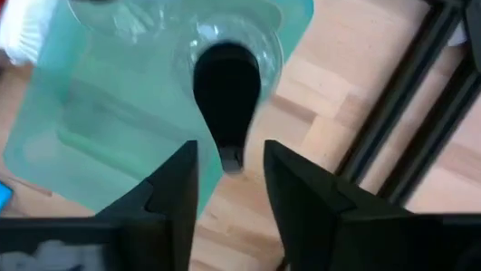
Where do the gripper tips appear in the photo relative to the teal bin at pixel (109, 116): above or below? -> Below.
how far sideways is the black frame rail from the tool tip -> 8.5 in right.
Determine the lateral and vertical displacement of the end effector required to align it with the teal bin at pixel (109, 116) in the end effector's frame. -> 4.8 in left / 2.7 in down.
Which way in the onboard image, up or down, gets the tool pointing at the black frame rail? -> Up.
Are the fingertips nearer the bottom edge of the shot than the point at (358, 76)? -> Yes.
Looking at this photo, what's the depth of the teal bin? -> 12.7 in.
